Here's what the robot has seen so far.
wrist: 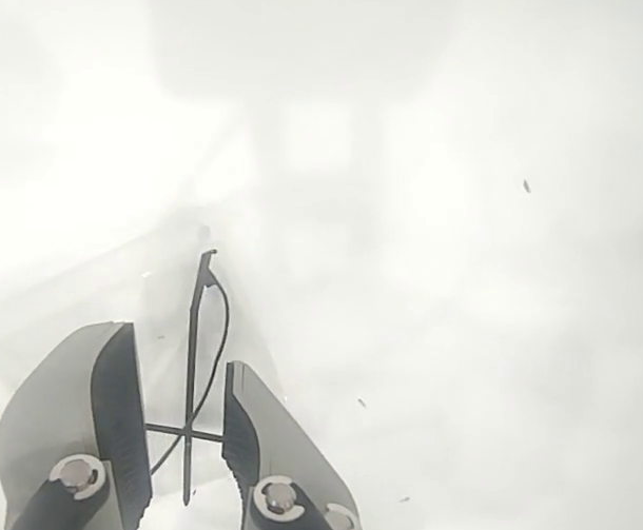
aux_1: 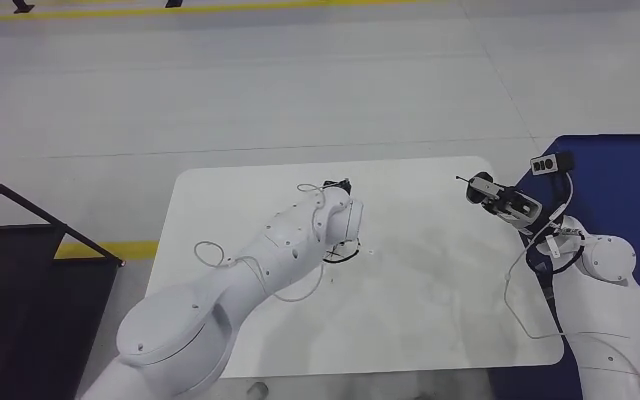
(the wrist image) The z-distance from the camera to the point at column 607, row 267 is 17.5 cm.
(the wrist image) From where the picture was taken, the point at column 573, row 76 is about 15.8 cm away.
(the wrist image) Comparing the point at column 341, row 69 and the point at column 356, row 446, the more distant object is the point at column 356, row 446.
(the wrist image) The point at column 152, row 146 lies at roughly 14.0 cm from the camera.
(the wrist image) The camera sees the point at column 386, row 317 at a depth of 16.6 cm.
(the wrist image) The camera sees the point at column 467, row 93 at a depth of 15.4 cm.
